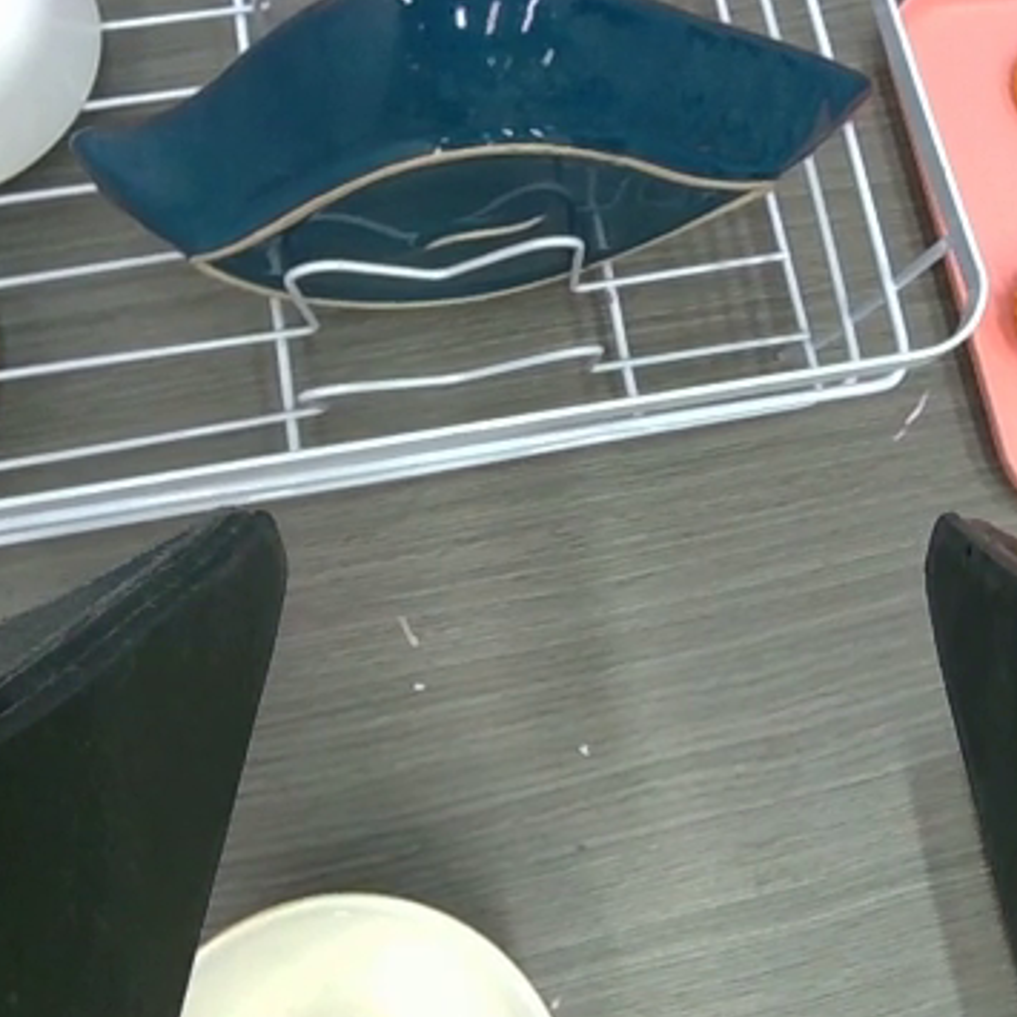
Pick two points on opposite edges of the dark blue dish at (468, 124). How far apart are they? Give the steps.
Actual size ≈ 16.6 cm
Edges: (142, 224), (774, 40)
Size in the image = √((774 - 142)² + (224 - 40)²) = 658 px
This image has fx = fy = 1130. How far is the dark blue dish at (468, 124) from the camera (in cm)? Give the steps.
Depth = focal length × actual size / size in the image = 1130 × 16.6 / 658 = 28.5 cm
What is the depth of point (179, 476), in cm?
30.6
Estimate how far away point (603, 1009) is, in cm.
33.2
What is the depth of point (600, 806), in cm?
34.9
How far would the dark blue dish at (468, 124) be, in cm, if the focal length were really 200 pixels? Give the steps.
Depth = focal length × actual size / size in the image = 200 × 16.6 / 658 = 5.0 cm
